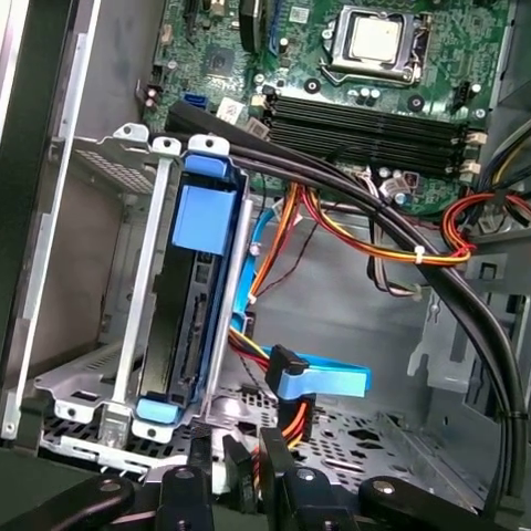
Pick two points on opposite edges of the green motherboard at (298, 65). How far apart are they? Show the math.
Actual size: about 24.5 cm
Edge pixels: (155, 65), (497, 65)
Size in pixels = 497 - 155 = 342 px
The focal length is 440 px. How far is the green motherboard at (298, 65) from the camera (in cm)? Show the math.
Distance = focal length * actual size / size in pixels = 440 * 24.5 / 342 = 31.5 cm
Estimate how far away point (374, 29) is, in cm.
31.1
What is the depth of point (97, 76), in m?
0.251
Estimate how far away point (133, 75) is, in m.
0.304
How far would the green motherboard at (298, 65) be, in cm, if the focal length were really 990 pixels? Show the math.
Distance = focal length * actual size / size in pixels = 990 * 24.5 / 342 = 70.9 cm
